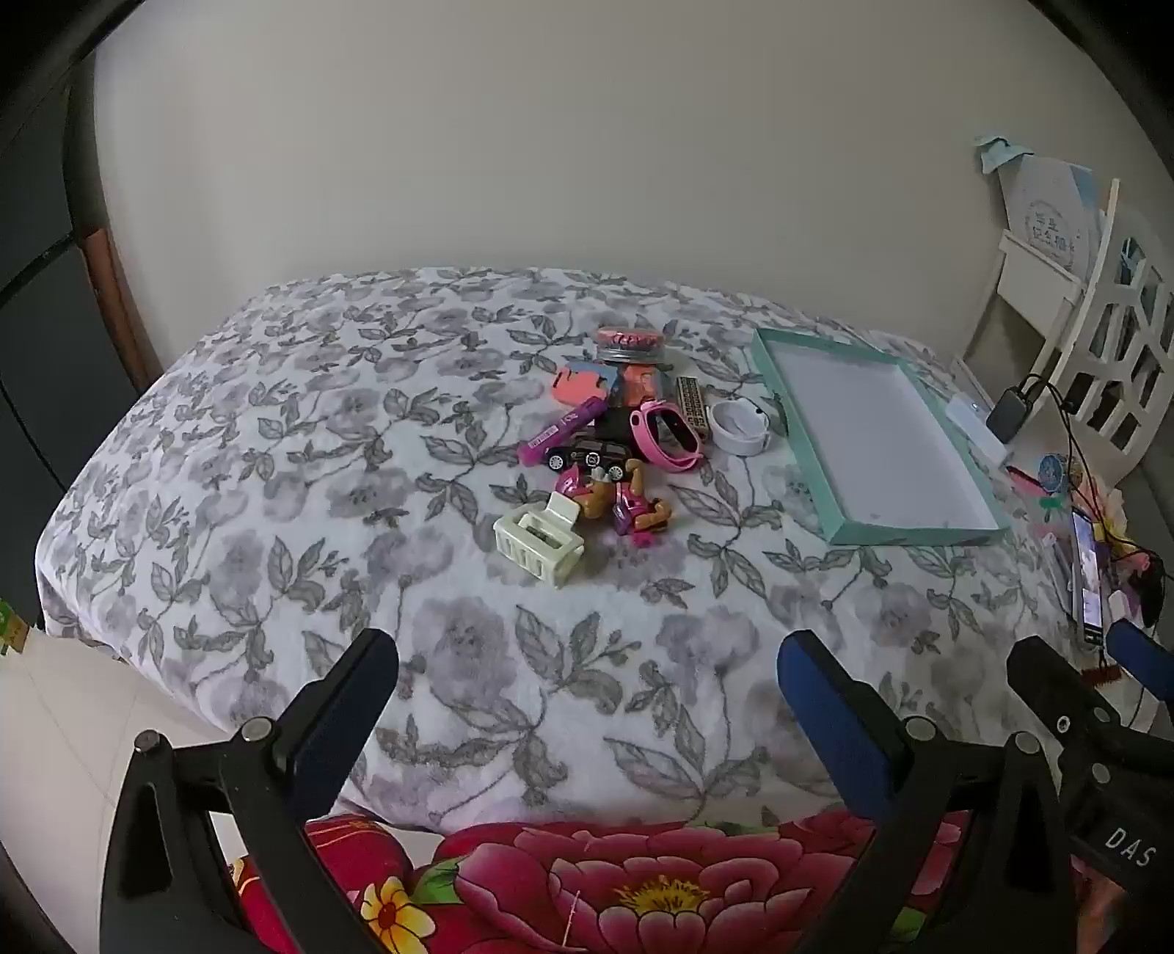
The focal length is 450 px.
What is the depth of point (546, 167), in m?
0.52
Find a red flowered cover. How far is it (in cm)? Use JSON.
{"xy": [556, 869], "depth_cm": 12.0}
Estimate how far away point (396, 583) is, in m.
0.28
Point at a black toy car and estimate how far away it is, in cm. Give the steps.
Pixel: (609, 455)
Edges: (546, 451), (624, 462)
Size in the image = sqrt((624 - 546)^2 + (462 - 451)^2) = 79 px
Actual size: about 5.7 cm
Distance = focal length * actual size / size in the image = 450 * 5.7 / 79 = 32.5 cm
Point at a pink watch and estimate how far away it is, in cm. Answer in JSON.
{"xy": [650, 415], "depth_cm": 34.2}
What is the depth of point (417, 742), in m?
0.21
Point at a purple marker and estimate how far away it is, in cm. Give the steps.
Pixel: (532, 452)
Edges: (519, 461), (605, 400)
Size in the image = sqrt((605 - 519)^2 + (461 - 400)^2) = 105 px
Actual size: about 8.3 cm
Distance = focal length * actual size / size in the image = 450 * 8.3 / 105 = 35.6 cm
